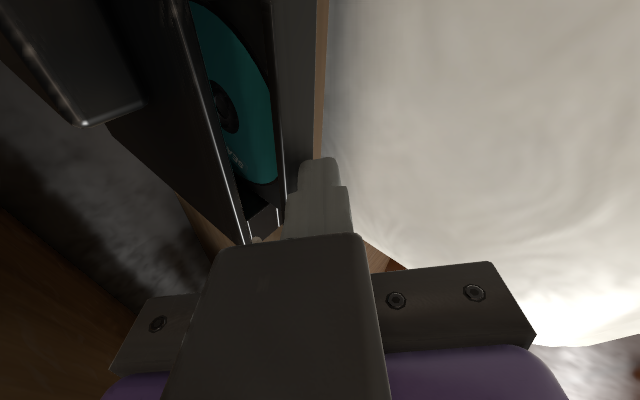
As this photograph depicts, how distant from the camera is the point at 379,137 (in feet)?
0.693

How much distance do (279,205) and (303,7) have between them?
0.135 meters

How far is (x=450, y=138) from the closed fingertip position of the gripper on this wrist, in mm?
87

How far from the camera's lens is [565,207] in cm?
15.7

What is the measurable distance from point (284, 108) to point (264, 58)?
0.032m

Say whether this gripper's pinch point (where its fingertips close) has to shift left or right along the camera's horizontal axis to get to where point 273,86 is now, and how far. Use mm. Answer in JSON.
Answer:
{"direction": "left", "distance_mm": 20}

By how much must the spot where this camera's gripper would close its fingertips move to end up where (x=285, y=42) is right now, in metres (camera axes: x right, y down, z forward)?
(-0.014, -0.046, -0.056)

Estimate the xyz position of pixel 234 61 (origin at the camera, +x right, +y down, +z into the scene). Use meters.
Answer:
(-0.045, -0.072, 0.145)

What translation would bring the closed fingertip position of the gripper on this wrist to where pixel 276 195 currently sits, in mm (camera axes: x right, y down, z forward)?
(-33, 8, 47)

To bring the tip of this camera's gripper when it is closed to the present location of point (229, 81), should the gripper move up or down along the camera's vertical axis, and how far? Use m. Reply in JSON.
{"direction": "up", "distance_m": 0.056}

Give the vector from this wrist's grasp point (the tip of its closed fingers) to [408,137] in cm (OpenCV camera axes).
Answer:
(6.1, -3.2, 3.6)

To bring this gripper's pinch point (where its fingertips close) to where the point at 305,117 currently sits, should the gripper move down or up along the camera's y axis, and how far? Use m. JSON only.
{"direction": "up", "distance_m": 0.028}

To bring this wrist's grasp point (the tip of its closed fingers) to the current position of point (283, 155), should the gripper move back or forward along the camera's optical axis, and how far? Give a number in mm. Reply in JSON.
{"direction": "back", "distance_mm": 22}

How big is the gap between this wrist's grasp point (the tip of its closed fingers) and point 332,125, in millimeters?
96

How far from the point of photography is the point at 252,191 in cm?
23.4

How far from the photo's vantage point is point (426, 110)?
17.3 centimetres

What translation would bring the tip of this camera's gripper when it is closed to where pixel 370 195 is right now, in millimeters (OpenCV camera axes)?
(46, 7, 103)

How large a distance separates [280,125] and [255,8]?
0.162ft

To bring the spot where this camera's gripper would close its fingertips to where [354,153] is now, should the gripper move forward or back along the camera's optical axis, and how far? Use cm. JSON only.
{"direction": "forward", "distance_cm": 8.3}

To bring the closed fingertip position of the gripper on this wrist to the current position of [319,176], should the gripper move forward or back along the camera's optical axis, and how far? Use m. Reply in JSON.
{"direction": "back", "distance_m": 0.023}
